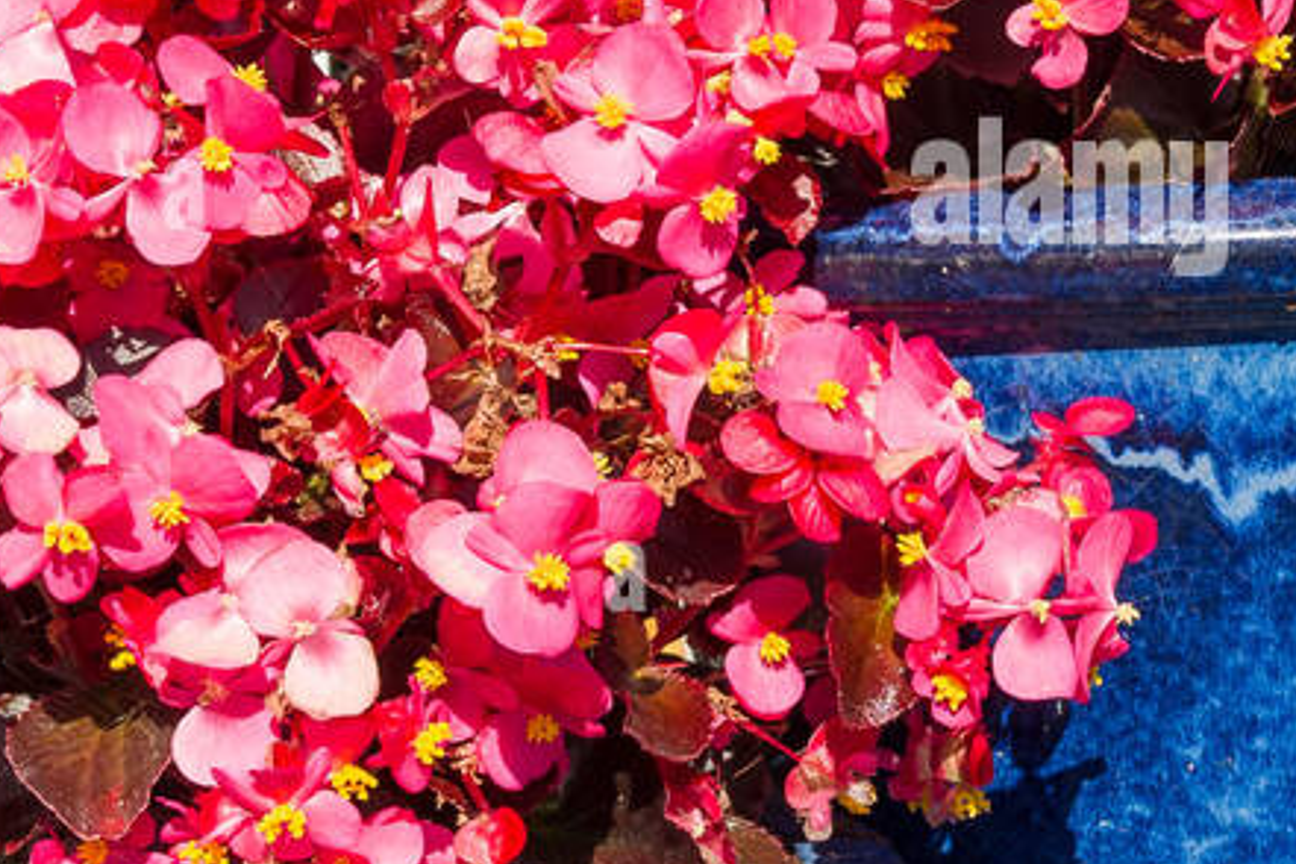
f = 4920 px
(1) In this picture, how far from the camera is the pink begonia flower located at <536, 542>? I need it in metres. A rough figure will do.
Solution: About 1.3 meters.
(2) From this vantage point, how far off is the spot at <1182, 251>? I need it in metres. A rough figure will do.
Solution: Maybe 1.5 meters.
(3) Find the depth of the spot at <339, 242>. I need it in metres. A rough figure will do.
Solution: Maybe 1.4 meters.
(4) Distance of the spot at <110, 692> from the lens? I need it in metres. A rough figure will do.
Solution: It's 1.4 meters away.
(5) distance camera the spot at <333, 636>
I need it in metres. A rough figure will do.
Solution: The depth is 1.3 meters.
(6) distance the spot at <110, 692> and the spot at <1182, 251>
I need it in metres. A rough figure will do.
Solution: About 0.3 meters apart.
